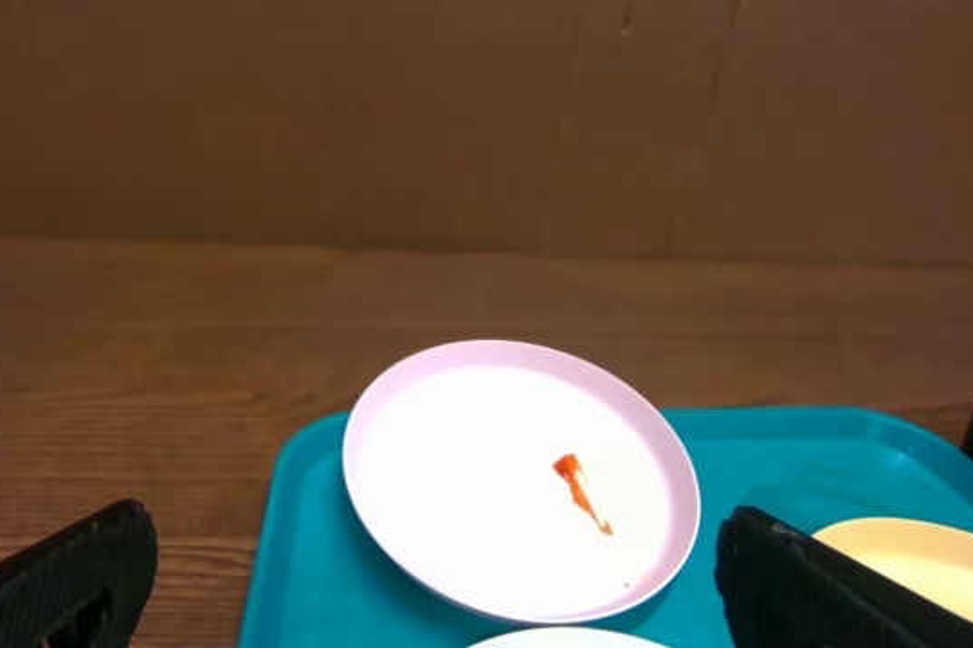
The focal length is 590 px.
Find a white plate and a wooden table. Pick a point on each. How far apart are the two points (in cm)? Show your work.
White plate: at (471, 449), depth: about 33.6 cm
Wooden table: at (72, 360), depth: about 40.9 cm
Gap in the image plane: about 28.0 cm
Depth gap = 40.9 - 33.6 = 7.3 cm
Total distance = sqrt(gap in the image plane^2 + depth gap^2) = sqrt(28.0^2 + 7.3^2) = 28.9 cm
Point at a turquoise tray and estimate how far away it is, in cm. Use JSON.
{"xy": [795, 472], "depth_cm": 35.2}
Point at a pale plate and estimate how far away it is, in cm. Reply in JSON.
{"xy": [921, 562], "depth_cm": 29.2}
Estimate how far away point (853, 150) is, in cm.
59.2
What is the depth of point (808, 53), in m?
0.538
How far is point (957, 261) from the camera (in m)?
0.677
